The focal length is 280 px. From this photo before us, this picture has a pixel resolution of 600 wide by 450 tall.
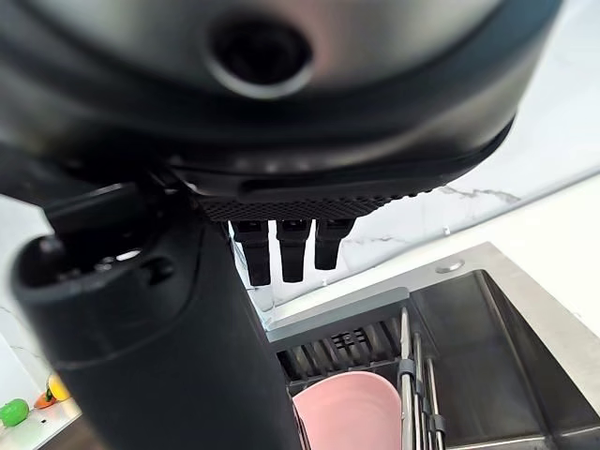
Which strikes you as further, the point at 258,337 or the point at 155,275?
the point at 258,337

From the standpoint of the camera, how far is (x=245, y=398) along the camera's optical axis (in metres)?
0.07

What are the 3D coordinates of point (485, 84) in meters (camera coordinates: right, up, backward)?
(0.032, 0.026, -0.048)

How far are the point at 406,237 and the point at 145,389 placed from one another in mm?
487

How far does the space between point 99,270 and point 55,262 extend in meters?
0.01

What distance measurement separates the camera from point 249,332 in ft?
0.23

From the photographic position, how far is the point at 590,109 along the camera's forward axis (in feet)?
1.14

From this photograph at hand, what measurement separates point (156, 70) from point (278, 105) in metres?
0.02

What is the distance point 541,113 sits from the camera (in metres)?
0.37

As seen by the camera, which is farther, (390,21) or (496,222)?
(496,222)

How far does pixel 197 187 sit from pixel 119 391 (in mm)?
42

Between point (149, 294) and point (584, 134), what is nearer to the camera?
point (149, 294)

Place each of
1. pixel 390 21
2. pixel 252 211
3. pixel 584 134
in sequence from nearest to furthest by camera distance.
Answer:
pixel 390 21
pixel 252 211
pixel 584 134

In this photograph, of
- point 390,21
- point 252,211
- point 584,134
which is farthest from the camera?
point 584,134

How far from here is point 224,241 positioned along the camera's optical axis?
6.9cm

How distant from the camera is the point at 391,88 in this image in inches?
1.80

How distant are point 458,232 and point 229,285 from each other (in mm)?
464

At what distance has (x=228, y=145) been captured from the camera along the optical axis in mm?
51

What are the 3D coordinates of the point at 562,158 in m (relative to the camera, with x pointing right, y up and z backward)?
(0.353, 0.102, -0.374)

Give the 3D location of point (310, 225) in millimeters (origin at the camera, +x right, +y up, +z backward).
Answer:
(5, 5, -130)

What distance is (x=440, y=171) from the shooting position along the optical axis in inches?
2.45

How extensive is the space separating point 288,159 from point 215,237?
0.03m

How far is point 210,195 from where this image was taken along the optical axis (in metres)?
0.06
